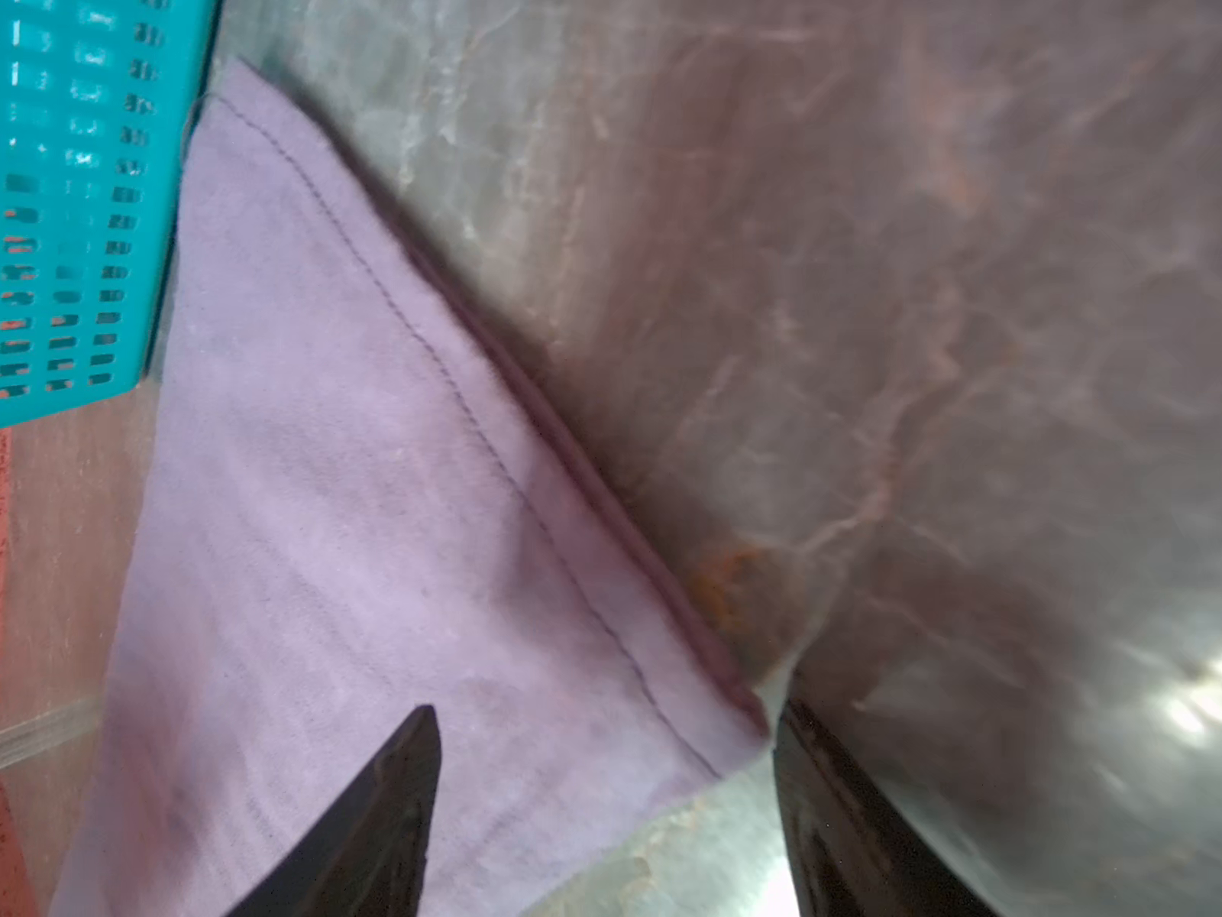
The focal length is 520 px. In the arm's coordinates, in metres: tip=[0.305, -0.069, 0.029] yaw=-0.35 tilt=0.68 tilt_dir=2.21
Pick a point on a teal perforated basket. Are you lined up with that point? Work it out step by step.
Teal perforated basket: at (11, 207)
Where the gripper would land if it went straight down: (624, 723)
Gap right in the picture ≈ -0.204 m
Gap up in the picture ≈ 0.113 m
Picture right, in the arm's axes = (cos(yaw), sin(yaw)) = (cos(-0.35), sin(-0.35)) = (0.939, -0.343)
Picture up, in the arm's axes = (-sin(yaw), cos(yaw)) = (0.343, 0.939)
Move = gap right × picture right + gap up × picture up = -0.204 × (0.939, -0.343) + 0.113 × (0.343, 0.939) = (-0.153, 0.176) m
Target = tip + move = (0.305, -0.069) + (-0.153, 0.176) = (0.152, 0.107) m
Distance to move = √((-0.153)² + 0.176²) = 0.233 m
Lined up (within 0.02 m)? 0.233 ≥ 0.02, so no
